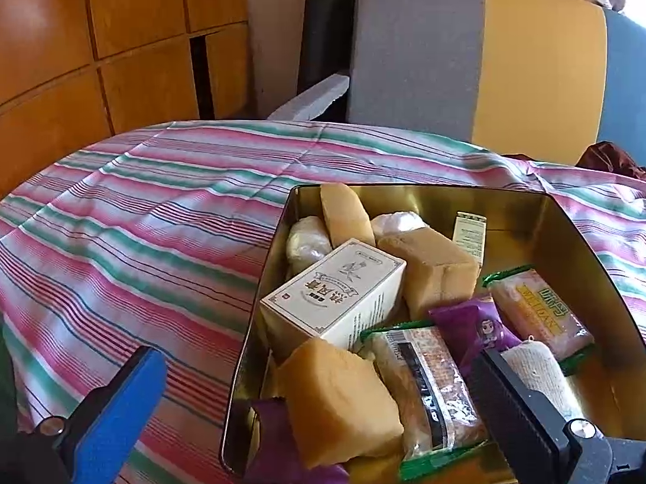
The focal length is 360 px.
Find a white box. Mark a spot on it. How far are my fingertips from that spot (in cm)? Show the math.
Where the fingertips would meet: pixel (314, 336), depth: about 13.1 cm
White box: pixel (349, 291), depth: about 22.7 cm
Ahead = object depth - fingertip depth = 22.7 - 13.1 = 9.6 cm
Right of the fingertips: about 2.2 cm
Down from the fingertips: about -0.4 cm
Straight-line distance = sqrt(ahead^2 + right^2 + down^2) = sqrt(9.6^2 + 2.2^2 + (-0.4)^2) = 9.9 cm
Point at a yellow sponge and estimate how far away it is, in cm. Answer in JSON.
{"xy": [343, 413], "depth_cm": 14.6}
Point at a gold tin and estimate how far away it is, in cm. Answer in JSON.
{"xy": [570, 264], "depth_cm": 27.7}
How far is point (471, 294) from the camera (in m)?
0.251
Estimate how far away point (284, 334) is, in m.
0.215
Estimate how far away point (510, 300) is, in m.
0.256
